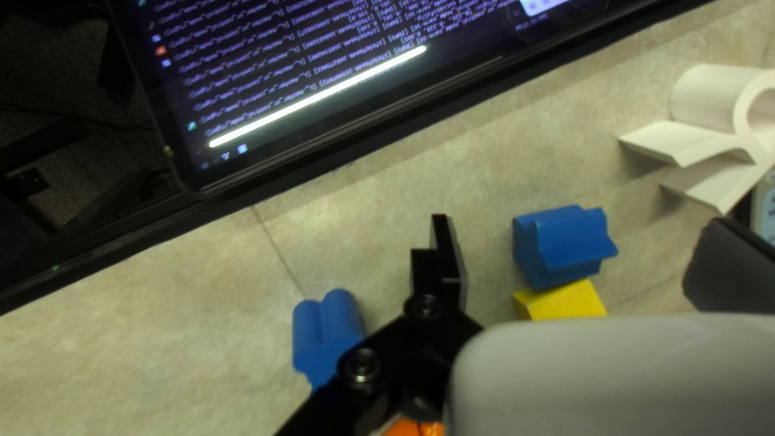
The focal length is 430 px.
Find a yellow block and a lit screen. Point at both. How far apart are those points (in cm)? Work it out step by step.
Yellow block: at (559, 302), depth: about 25.0 cm
Lit screen: at (323, 80), depth: about 19.6 cm
Offset in the image plane: about 17.0 cm
Depth offset = 25.0 - 19.6 = 5.4 cm
Total distance = sqrt(offset in the image plane^2 + depth offset^2) = sqrt(17.0^2 + 5.4^2) = 17.8 cm
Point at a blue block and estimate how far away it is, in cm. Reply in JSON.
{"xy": [561, 242], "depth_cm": 22.8}
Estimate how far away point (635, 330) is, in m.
0.079
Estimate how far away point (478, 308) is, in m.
0.276
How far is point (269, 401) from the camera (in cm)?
26.9
